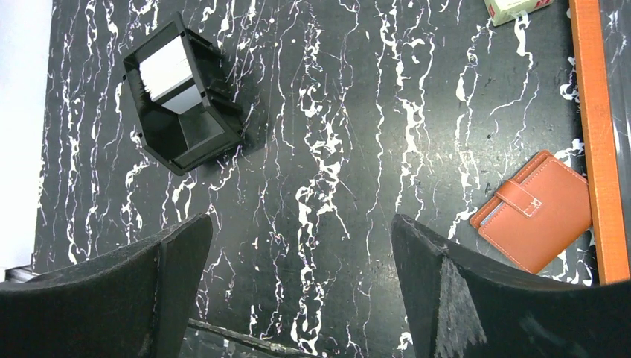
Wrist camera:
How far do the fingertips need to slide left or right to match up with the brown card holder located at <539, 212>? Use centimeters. right: 22.9 centimeters
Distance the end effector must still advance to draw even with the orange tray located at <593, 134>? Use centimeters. 13.8 centimeters
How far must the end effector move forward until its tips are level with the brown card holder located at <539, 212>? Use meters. 0.093 meters
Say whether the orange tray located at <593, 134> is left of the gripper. no
